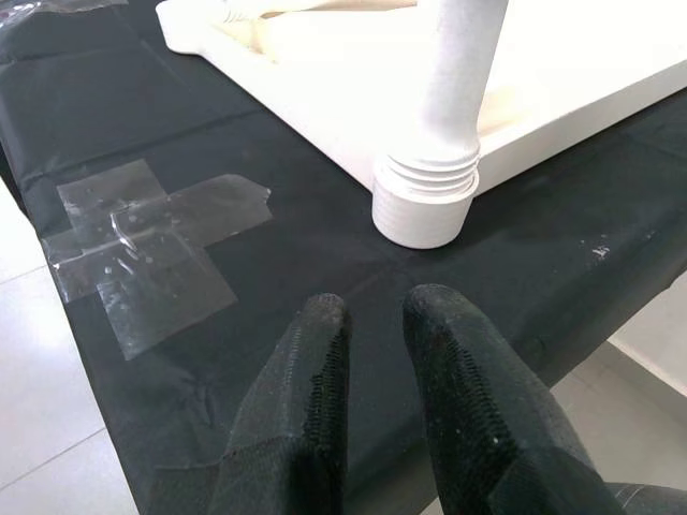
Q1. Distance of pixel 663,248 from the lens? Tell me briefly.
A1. Relative to the camera, pixel 663,248 sits at a depth of 25.1cm.

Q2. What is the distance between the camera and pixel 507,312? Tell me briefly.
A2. From the viewpoint of this photo, pixel 507,312 is 21.0cm away.

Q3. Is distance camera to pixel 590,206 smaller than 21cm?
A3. No

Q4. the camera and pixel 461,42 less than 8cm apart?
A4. No

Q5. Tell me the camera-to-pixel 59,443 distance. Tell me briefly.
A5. The distance from the camera to pixel 59,443 is 83.6cm.

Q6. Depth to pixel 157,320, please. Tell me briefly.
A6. Relative to the camera, pixel 157,320 sits at a depth of 19.8cm.

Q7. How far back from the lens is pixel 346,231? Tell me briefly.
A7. From where the picture was taken, pixel 346,231 is about 24.5cm away.

